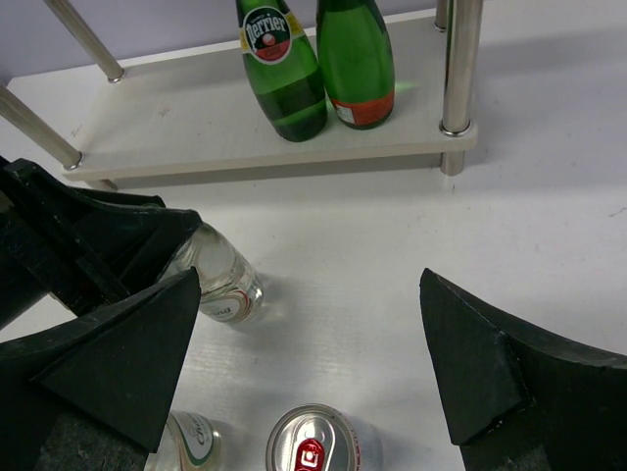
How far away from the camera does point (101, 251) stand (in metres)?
0.22

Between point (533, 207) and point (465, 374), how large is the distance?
1.107ft

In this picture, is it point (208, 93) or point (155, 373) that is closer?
point (155, 373)

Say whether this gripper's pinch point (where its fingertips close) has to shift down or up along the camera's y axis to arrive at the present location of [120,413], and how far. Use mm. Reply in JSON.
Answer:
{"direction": "down", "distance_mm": 26}

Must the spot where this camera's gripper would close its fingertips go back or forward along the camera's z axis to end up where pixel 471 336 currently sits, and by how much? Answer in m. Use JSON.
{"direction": "back", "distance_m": 0.053}

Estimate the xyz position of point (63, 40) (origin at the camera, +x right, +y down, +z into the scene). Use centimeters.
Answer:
(-46.7, -34.8, 68.8)

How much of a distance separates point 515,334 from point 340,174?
0.39 m

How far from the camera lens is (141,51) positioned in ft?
2.28

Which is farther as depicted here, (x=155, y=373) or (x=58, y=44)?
(x=58, y=44)

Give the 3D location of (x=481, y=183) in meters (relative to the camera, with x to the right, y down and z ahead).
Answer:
(0.171, -0.054, 0.409)

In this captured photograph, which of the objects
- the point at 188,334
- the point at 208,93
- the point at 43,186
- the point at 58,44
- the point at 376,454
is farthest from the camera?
the point at 58,44

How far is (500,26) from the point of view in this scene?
51.4cm

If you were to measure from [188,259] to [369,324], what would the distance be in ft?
0.58

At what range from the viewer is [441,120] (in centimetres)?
38.0

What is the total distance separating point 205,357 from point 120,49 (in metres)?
0.61

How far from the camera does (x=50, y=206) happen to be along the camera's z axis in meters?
0.18

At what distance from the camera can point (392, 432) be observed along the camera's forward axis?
31.7cm

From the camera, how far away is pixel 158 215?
0.811 ft

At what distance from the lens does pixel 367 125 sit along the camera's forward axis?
38.7 centimetres

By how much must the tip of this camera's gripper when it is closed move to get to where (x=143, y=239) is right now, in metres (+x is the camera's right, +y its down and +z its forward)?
(-0.107, -0.014, 0.092)

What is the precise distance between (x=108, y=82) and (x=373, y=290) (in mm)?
490

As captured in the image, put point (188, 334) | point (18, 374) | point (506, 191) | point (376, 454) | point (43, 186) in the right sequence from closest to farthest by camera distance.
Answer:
point (18, 374) < point (188, 334) < point (43, 186) < point (376, 454) < point (506, 191)

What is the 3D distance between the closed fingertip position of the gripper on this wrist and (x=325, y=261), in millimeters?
259

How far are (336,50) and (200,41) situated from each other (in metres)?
0.44

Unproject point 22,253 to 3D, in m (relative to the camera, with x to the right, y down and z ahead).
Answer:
(-0.148, 0.010, 0.188)

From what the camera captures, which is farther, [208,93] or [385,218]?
[208,93]

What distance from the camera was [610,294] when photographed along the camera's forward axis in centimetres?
32.8
